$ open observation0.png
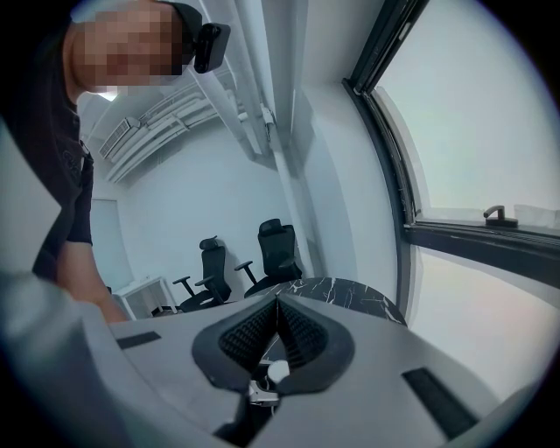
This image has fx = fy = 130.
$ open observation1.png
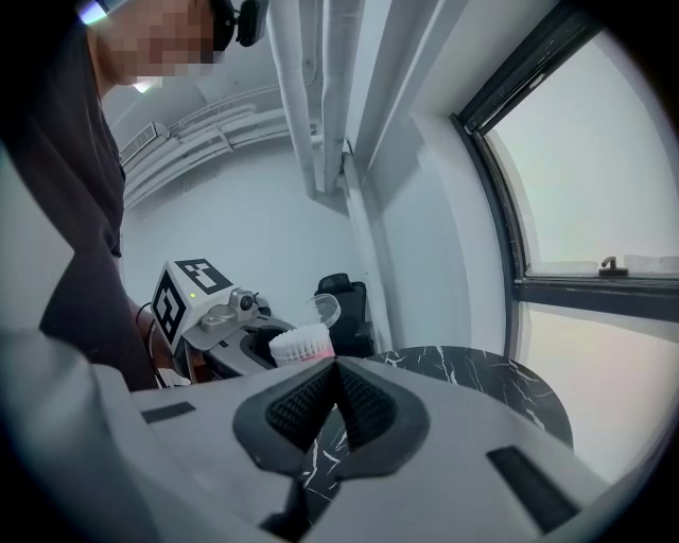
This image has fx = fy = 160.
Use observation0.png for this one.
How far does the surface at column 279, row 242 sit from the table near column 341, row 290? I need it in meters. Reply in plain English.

About 0.96 metres, straight-line.

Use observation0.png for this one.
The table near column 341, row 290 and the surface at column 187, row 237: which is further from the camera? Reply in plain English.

The surface at column 187, row 237, it's more distant.

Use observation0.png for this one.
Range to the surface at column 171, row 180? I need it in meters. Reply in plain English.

Roughly 1.66 metres from the viewpoint.

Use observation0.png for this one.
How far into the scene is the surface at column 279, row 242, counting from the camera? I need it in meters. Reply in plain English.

1.47 metres or so.

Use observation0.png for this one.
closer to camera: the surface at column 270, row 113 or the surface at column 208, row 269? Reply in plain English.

Looks like the surface at column 270, row 113.

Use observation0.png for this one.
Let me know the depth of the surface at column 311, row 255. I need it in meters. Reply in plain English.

Somewhere near 1.54 metres.

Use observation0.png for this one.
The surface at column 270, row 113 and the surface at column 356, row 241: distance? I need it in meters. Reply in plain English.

The distance is about 1.35 metres.

